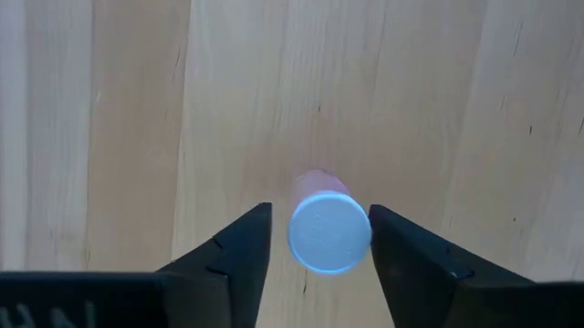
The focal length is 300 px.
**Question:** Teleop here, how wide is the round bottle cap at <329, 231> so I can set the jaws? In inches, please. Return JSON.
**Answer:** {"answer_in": 1.0}

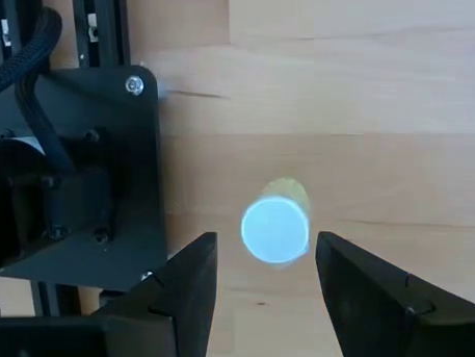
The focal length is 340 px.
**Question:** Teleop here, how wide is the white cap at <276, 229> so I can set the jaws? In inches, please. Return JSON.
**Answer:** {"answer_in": 1.0}

